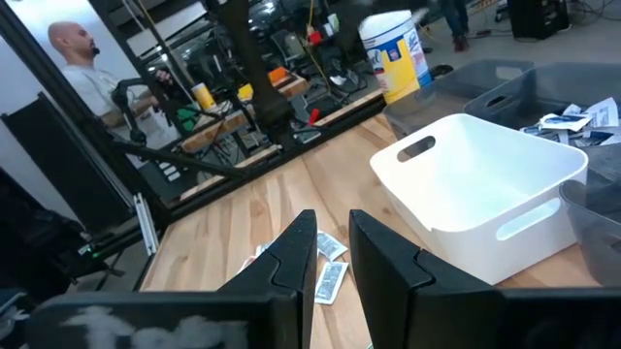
The camera sees the spot at (412, 239) at a depth of 0.376 m.
The distance from the camera to the spot at (499, 118) is 0.444 m.
Looking through the camera, the spot at (441, 84) is about 0.573 m away.
The spot at (389, 24) has a depth from the camera of 0.613 m.
